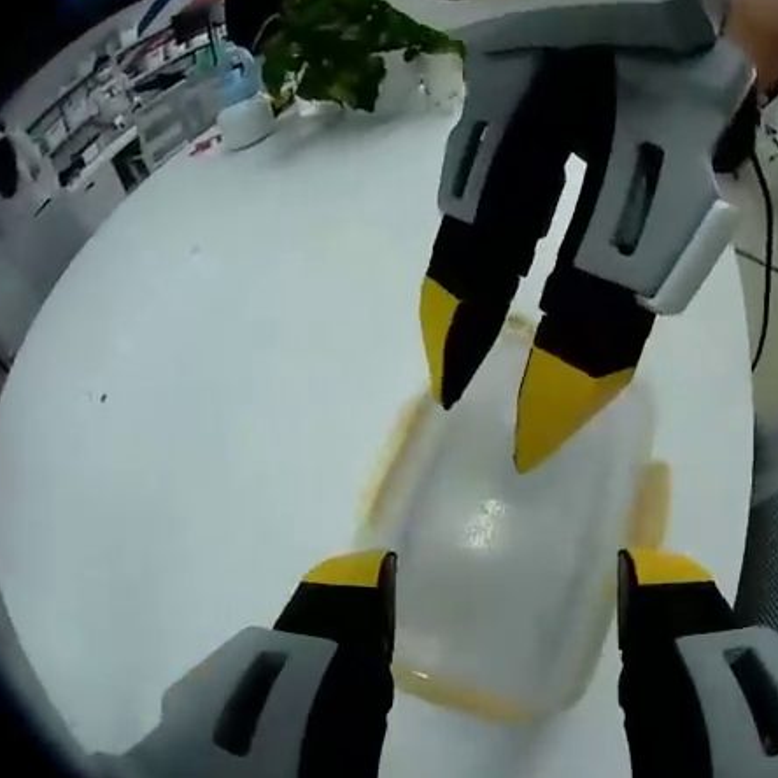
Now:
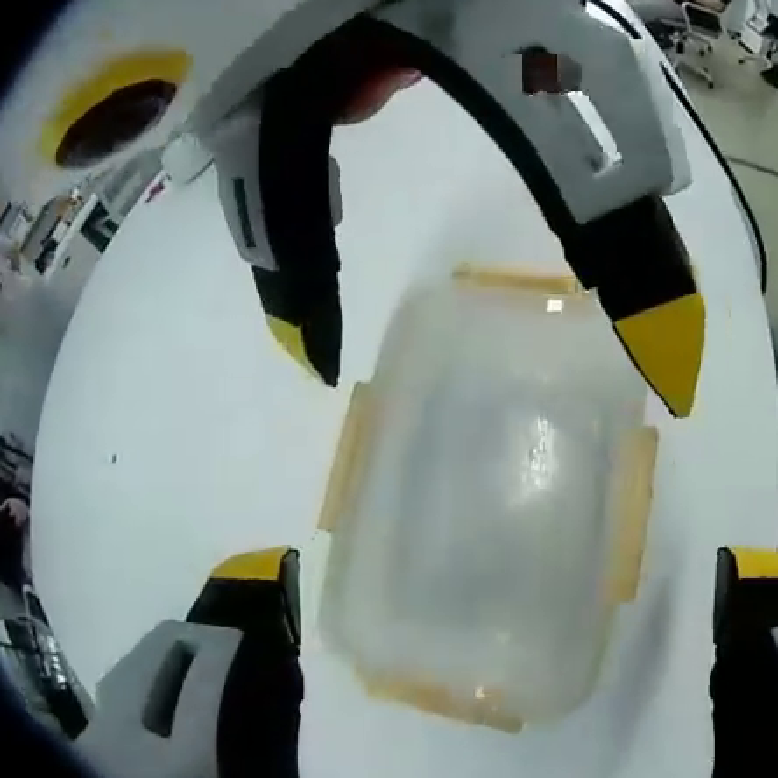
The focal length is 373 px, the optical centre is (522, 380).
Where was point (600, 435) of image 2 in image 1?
[595, 483]
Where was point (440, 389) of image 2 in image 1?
[461, 416]
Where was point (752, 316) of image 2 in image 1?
[740, 403]
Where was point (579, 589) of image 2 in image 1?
[556, 615]
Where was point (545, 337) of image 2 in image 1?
hidden
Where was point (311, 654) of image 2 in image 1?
hidden
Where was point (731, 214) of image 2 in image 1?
[737, 311]
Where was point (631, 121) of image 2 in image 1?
moved
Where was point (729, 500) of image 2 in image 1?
[697, 557]
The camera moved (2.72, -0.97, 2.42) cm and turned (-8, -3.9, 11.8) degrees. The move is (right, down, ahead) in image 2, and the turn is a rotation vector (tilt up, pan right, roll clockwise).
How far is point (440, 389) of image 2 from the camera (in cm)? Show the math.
In image 1: (461, 416)
Lens distortion: small
With the camera's turn undone = (461, 416) rotated by (8, 3.9, -11.8) degrees = (490, 373)
Disparity in x = 490 - 440 = 50 px
Pixels from centre = 490 - 522 = -32 px
Depth = (focal length * move right - pixels from centre * move ahead) / disparity = (373 * 2.72 - (-32) * 2.42) / 50 = (1014.56 - (-77.44)) / 50 = 1092 / 50 = 21.8 cm
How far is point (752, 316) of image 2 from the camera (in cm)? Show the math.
In image 1: (740, 403)
Lens distortion: too large to triangulate
Estimated depth: about 22.7 cm
